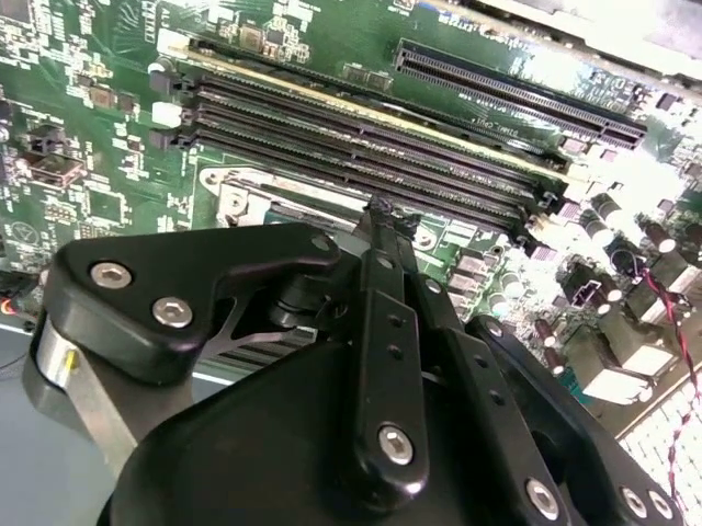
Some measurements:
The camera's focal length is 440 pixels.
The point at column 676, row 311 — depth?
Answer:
about 18.3 cm
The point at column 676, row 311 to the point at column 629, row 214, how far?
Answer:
about 4.8 cm
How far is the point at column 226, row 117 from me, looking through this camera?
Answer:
about 16.1 cm
